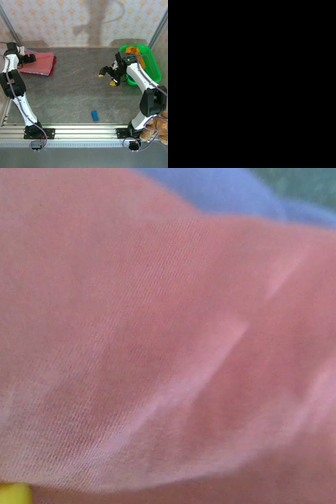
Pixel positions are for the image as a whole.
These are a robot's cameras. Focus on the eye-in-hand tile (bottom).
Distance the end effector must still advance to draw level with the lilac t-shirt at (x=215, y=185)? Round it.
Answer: approximately 9 cm
